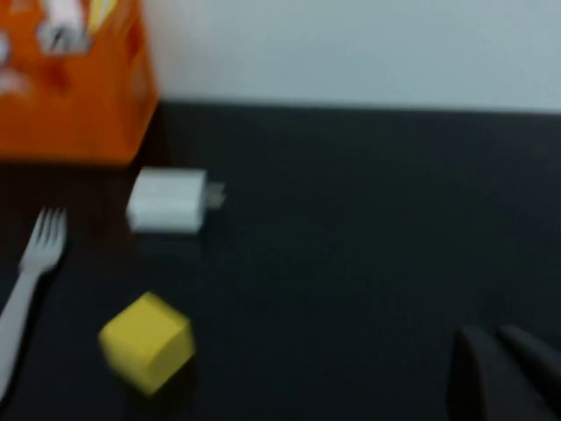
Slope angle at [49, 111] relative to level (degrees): 86
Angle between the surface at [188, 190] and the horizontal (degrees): 2
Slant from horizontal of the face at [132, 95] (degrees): 89
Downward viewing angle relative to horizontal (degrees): 41
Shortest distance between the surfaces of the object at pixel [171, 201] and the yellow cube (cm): 6
